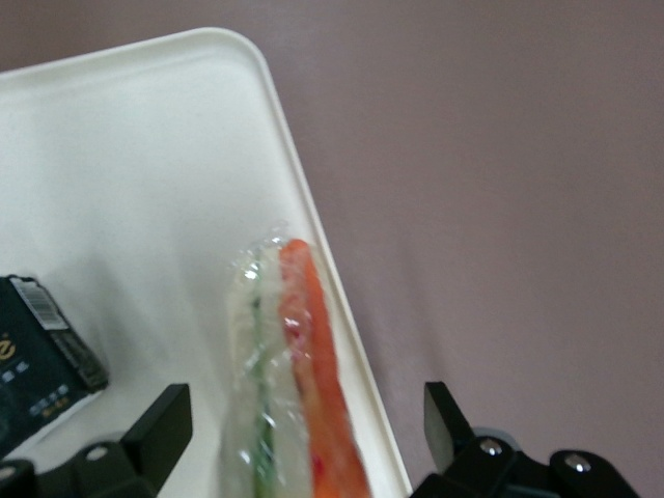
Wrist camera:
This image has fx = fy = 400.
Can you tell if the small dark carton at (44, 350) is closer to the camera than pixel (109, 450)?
No.
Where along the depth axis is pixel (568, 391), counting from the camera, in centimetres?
24.6 centimetres.
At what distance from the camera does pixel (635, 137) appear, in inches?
11.0 inches.
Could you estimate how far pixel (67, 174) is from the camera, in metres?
0.230 metres.
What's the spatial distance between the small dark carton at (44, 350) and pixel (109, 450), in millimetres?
122 millimetres.
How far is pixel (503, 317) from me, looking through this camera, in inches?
9.8 inches.
